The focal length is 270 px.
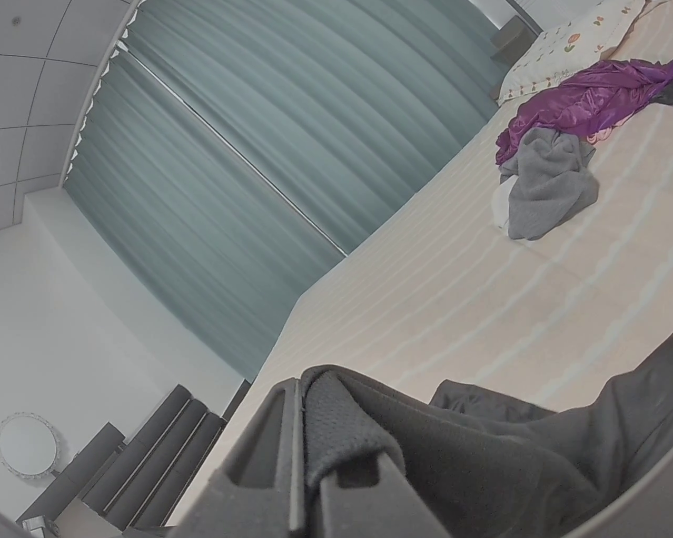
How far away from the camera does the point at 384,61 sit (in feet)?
4.309

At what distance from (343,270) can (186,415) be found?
1.806 m

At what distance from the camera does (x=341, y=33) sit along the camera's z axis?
4.143ft

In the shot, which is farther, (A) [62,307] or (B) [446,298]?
(A) [62,307]

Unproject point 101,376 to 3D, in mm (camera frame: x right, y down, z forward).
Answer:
(-1911, 961, 1703)

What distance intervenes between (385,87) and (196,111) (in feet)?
4.180

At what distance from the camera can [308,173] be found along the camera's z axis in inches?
64.71

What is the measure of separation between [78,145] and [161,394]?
99.24 inches

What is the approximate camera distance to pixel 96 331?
6.108ft

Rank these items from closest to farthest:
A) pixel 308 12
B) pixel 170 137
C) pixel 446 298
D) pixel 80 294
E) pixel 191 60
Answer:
pixel 446 298, pixel 308 12, pixel 191 60, pixel 170 137, pixel 80 294

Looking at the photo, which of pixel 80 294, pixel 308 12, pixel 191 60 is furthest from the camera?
pixel 80 294

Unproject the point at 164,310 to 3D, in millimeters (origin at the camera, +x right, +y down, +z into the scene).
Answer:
(-1599, 421, 2255)

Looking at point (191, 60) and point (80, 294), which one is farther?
point (80, 294)

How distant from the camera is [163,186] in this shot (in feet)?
5.883

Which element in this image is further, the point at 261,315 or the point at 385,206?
the point at 261,315

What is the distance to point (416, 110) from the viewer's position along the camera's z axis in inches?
55.49

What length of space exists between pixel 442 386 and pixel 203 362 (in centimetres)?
246.1

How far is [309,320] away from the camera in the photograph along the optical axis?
3.631ft

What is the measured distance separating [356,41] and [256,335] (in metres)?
2.273

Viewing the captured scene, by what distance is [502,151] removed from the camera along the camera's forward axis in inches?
21.10

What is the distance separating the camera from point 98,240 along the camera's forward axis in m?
2.031

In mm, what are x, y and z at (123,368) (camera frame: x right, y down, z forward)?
(-1817, 921, 1891)

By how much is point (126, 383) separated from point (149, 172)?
180.3cm
